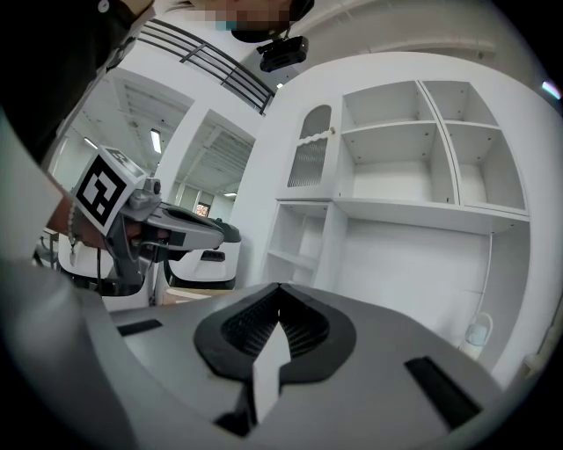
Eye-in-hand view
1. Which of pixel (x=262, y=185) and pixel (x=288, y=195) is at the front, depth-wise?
Pixel (x=288, y=195)
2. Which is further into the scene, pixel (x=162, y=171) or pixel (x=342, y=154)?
Pixel (x=162, y=171)
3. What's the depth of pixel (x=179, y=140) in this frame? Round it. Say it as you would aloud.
One hundred eleven centimetres
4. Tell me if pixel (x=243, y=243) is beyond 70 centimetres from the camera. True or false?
True
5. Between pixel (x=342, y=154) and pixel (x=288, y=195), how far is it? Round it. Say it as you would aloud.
Thirty-one centimetres
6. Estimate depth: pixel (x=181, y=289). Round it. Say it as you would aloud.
Fifty-six centimetres
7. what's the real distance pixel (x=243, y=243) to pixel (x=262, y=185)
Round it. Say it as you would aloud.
Sixty-one centimetres
